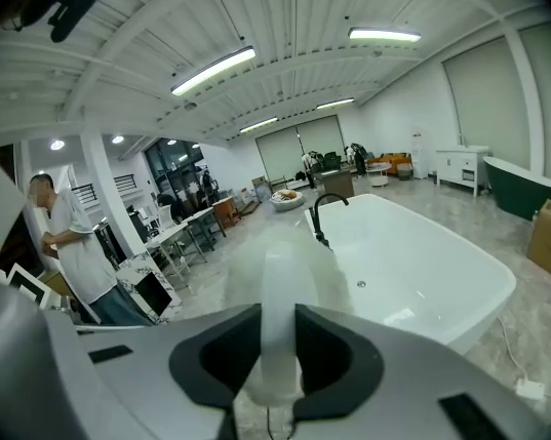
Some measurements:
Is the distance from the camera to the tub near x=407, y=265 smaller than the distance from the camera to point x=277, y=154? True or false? True.
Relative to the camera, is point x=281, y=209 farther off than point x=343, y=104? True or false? False.
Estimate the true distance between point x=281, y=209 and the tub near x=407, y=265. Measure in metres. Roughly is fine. ~3.2 metres.
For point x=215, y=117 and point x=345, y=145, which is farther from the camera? Point x=345, y=145.
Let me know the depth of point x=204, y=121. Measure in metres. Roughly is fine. ~3.4 metres.
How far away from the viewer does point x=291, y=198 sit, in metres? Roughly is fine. ~4.0 metres.
